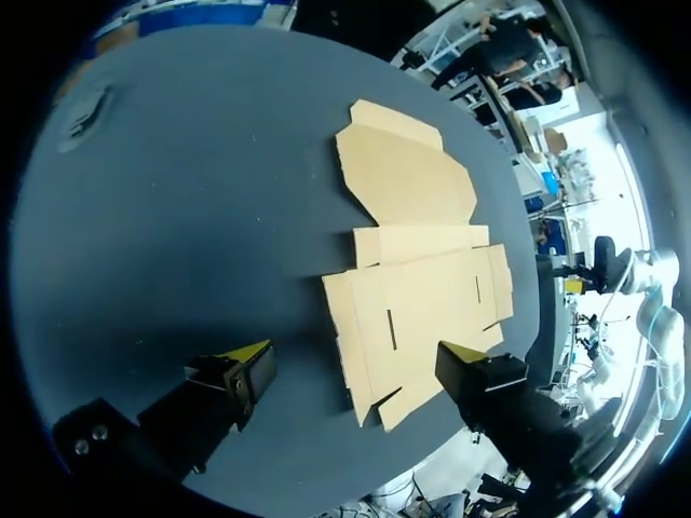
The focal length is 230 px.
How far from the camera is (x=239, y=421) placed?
0.201 ft

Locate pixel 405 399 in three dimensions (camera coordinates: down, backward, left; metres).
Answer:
(0.155, -0.227, -0.058)

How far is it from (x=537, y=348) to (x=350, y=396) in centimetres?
123.8

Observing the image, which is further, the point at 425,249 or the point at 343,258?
the point at 425,249

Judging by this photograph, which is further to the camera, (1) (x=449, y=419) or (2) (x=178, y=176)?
(1) (x=449, y=419)

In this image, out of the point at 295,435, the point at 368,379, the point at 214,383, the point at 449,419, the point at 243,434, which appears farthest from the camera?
the point at 449,419

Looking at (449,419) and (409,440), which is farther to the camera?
(449,419)

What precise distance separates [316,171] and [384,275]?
4.96 inches

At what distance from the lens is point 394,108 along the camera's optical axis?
293 millimetres

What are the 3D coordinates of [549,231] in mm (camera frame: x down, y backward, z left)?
(-601, -2775, -3269)

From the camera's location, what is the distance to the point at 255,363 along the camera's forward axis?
8.3 cm

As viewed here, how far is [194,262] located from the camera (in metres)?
0.141

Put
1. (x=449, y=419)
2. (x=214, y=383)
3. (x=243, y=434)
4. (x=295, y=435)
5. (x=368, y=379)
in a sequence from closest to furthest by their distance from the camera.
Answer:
(x=214, y=383), (x=243, y=434), (x=295, y=435), (x=368, y=379), (x=449, y=419)

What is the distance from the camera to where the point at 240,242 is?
163 millimetres

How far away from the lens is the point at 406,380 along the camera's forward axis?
232 millimetres

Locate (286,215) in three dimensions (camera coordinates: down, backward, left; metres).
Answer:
(-0.045, -0.186, 0.059)

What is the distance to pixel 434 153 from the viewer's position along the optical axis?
32.3cm

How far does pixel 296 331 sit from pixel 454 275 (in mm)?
226

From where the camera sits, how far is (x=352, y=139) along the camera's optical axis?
235 millimetres

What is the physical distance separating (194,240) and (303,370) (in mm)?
139

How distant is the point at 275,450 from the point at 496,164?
0.741 meters

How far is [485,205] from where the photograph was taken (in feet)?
1.304

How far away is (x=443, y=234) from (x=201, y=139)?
12.18 inches
